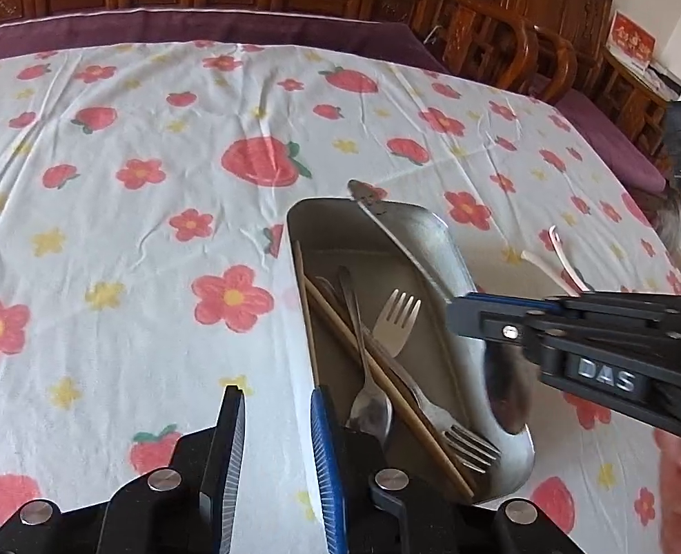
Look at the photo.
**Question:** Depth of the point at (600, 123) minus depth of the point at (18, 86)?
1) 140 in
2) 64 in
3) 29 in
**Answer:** 3) 29 in

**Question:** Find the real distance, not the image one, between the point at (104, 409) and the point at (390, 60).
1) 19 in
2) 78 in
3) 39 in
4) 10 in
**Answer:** 3) 39 in

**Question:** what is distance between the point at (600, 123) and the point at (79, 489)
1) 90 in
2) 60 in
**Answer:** 2) 60 in

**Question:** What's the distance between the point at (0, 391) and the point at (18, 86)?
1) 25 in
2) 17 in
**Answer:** 2) 17 in

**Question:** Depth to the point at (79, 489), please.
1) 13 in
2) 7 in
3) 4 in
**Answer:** 2) 7 in

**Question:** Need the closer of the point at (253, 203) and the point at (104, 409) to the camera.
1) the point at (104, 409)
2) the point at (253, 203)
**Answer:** 1) the point at (104, 409)

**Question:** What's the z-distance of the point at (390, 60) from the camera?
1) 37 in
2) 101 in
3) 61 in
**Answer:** 1) 37 in

